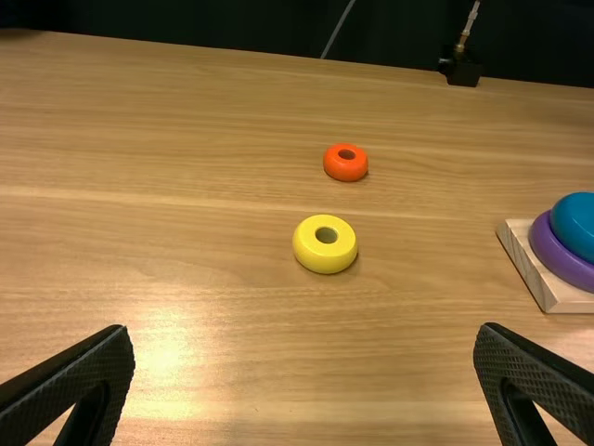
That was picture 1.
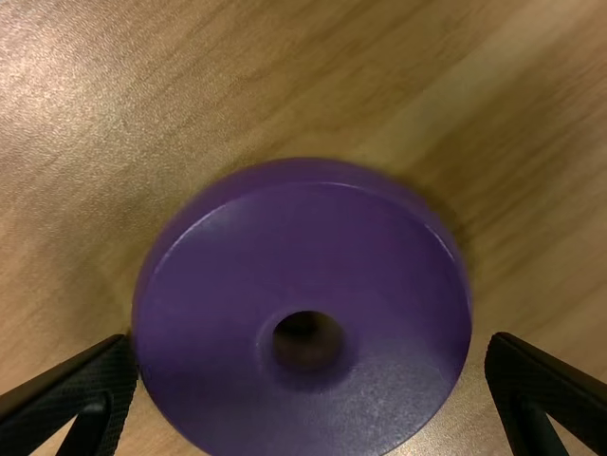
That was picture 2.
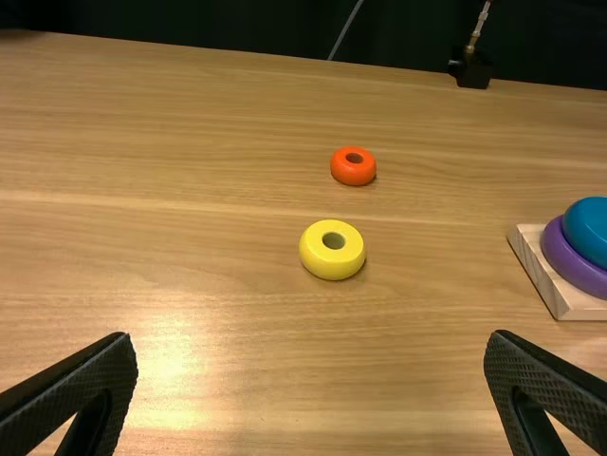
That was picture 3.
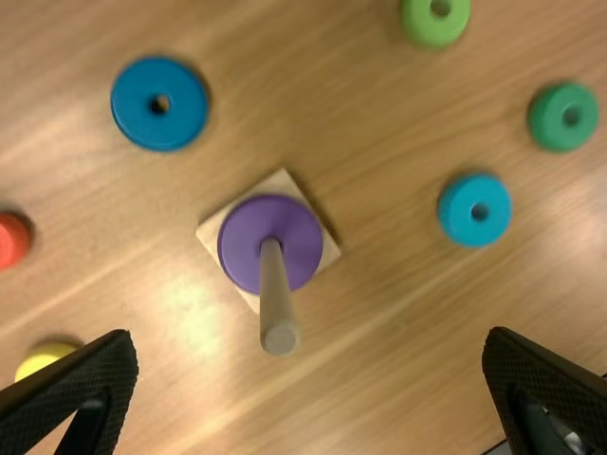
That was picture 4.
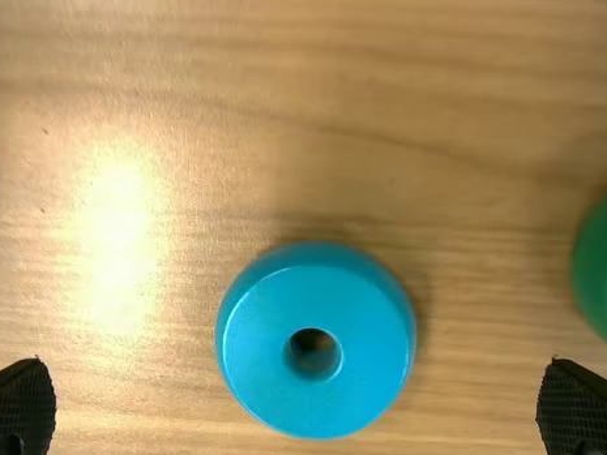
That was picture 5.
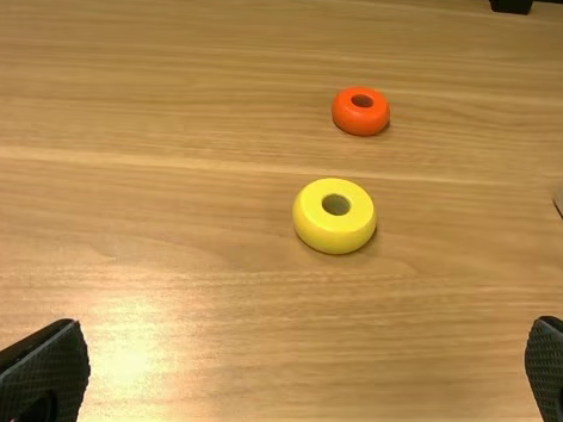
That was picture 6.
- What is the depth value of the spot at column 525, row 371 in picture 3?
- Roughly 68 mm
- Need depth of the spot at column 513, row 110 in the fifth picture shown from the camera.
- Roughly 155 mm
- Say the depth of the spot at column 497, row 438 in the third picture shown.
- Roughly 199 mm
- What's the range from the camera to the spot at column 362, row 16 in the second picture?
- Roughly 80 mm
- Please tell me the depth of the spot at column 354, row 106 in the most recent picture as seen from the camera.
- Roughly 333 mm
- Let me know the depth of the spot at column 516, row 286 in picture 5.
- Roughly 167 mm
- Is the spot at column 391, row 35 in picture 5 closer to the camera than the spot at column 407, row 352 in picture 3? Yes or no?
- Yes
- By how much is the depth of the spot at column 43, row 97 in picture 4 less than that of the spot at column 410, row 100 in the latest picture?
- 113 mm
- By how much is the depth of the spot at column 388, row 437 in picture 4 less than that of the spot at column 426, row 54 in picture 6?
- 89 mm
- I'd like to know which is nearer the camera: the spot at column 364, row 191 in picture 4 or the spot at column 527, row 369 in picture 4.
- The spot at column 527, row 369 in picture 4
